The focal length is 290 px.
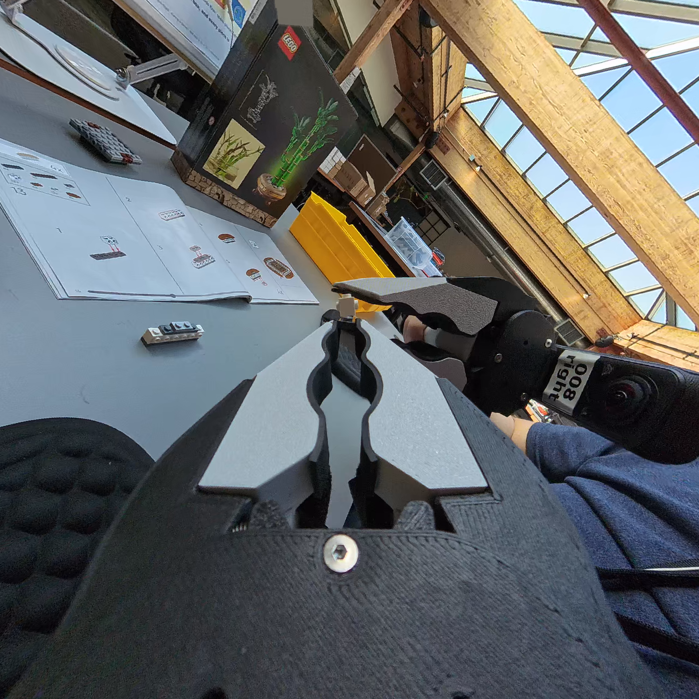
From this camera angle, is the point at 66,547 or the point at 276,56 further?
the point at 276,56

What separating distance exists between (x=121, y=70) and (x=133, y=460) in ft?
2.148

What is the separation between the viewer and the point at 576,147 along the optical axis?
11.630 ft

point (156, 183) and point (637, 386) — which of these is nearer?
point (637, 386)

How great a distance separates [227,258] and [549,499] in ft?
1.416

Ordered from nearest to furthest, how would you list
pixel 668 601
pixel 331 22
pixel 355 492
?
pixel 668 601
pixel 355 492
pixel 331 22

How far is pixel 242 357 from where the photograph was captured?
0.304 meters

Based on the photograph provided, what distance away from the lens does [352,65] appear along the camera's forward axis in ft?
13.015

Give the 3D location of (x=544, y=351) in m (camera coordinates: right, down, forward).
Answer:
(0.134, 0.001, 0.201)

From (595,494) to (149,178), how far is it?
1.975 feet

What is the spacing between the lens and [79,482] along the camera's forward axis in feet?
0.450

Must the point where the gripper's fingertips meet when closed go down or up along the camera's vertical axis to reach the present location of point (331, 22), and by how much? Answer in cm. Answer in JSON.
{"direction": "up", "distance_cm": 536.9}

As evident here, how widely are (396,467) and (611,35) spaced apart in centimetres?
560.2

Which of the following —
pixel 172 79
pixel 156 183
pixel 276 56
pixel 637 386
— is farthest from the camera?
pixel 172 79

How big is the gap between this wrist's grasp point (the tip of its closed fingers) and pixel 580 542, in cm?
11.8

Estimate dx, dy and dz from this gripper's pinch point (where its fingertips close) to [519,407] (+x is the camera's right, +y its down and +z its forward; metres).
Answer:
(0.122, 0.056, 0.056)

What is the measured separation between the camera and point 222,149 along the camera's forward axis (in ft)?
1.459

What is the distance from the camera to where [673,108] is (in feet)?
10.599

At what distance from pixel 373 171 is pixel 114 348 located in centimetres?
526.7

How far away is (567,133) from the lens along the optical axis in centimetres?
353.6

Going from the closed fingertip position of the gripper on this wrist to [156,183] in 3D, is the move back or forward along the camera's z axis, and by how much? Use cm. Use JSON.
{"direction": "forward", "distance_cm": 20.7}

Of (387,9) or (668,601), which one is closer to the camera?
(668,601)

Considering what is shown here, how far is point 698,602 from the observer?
16.6 cm

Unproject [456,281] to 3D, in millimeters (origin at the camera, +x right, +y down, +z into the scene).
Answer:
(62, -39, 170)

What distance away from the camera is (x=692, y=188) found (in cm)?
445.5

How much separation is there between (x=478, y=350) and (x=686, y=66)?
7.506 meters

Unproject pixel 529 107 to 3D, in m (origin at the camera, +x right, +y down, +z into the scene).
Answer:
(2.202, -2.953, 3.580)
